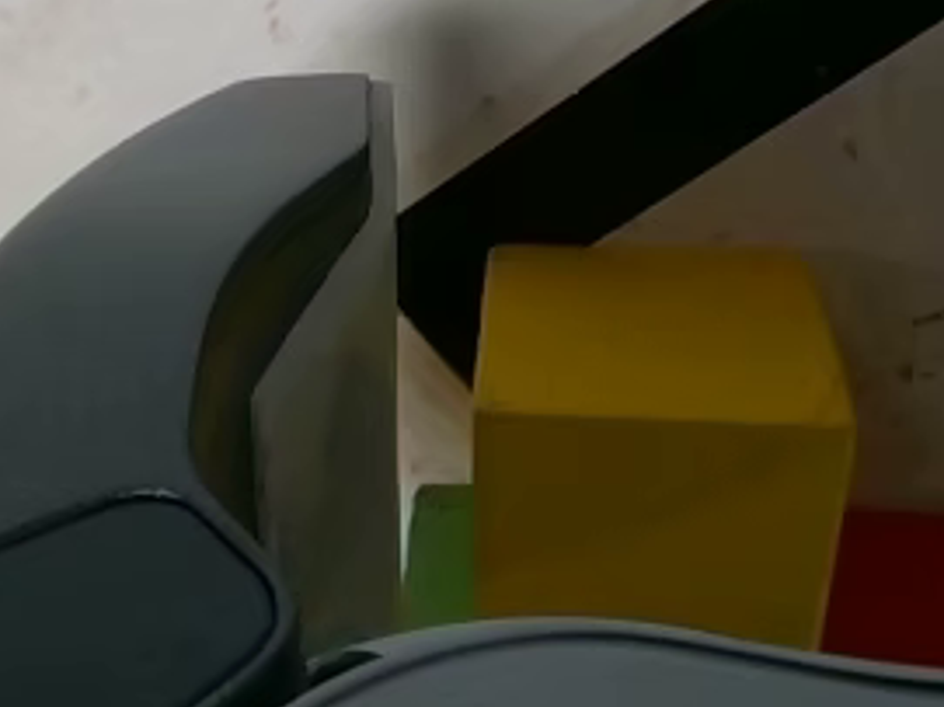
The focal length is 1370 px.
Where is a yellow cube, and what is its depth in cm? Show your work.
Pixel: (660, 433)
Opposite edges: (476, 428), (851, 453)
Apparent span = √((851 - 476)² + (453 - 428)²) = 376 px
Actual span ≈ 3.8 cm
Distance = focal length · actual span / apparent span = 1370 · 3.8 / 376 = 13.8 cm
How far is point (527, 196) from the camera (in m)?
0.177
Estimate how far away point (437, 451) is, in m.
0.197
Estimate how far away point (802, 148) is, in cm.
16.9
